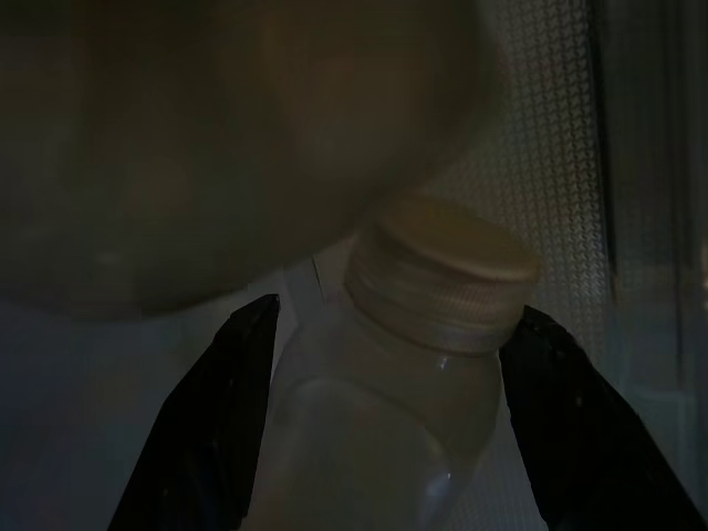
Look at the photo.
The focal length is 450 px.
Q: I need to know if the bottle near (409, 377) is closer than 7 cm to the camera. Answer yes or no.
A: no
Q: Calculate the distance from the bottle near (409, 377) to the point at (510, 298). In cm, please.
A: 2.5 cm
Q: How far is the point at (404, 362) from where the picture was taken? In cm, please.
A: 8.8 cm
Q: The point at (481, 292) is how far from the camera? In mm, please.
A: 81 mm
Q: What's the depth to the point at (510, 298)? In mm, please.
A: 83 mm
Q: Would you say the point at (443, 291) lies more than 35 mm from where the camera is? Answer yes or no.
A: yes
